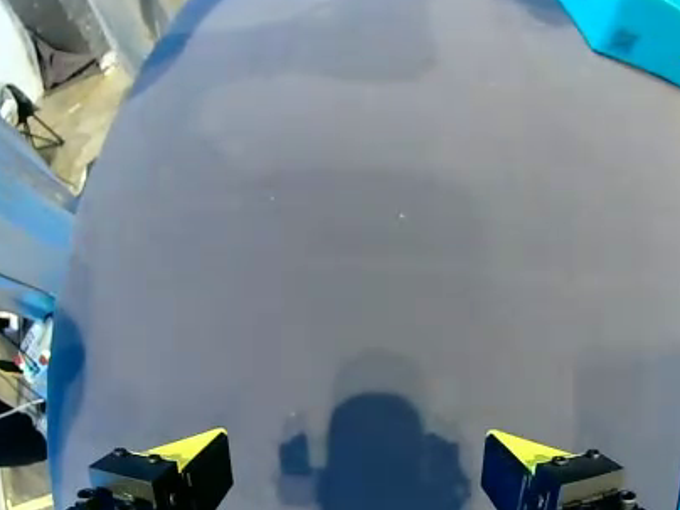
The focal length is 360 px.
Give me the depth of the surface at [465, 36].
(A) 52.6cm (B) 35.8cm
B

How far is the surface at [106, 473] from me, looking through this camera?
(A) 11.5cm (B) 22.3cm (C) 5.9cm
C

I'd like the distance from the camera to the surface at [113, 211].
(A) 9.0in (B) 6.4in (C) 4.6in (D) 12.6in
D

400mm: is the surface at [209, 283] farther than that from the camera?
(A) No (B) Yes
A

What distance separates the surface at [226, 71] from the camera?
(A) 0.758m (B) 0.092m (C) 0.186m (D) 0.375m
D

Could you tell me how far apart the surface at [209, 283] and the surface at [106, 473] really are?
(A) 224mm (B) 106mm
A

